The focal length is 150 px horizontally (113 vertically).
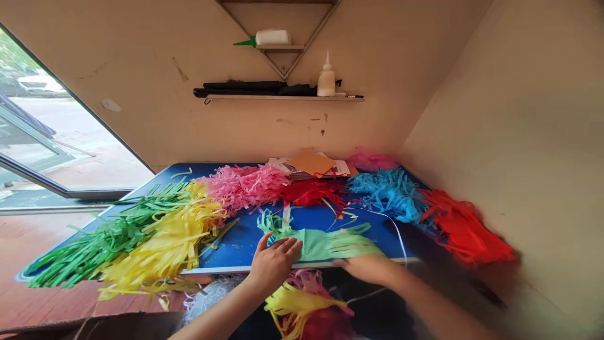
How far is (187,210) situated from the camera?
1.378ft

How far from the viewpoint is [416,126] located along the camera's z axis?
0.661 meters

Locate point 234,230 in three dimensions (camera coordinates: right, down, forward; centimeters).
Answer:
(-21.3, 24.0, 44.3)

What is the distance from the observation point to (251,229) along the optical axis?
44.7 cm

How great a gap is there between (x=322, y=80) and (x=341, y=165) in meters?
0.447

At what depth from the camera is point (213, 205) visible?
463 millimetres

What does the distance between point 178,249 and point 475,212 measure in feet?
2.786

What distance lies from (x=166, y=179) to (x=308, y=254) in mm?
718

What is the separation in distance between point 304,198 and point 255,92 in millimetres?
527

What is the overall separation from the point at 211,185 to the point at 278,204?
26.0 cm

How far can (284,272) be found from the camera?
0.293 meters

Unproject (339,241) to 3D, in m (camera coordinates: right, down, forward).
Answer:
(0.083, 0.231, 0.363)

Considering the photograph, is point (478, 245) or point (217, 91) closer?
point (478, 245)

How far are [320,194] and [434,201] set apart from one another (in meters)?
0.384

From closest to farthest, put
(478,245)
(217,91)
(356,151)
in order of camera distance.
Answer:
(478,245)
(217,91)
(356,151)

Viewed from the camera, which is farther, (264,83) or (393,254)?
(264,83)

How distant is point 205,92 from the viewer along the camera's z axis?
0.492 metres

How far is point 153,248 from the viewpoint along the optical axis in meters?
0.364

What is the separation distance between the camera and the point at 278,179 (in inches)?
22.48

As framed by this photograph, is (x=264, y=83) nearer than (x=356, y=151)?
Yes

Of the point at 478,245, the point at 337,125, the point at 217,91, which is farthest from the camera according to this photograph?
the point at 337,125

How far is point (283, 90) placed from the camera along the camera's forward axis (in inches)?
19.31

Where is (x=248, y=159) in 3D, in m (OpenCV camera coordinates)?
(-0.288, -0.071, 0.753)
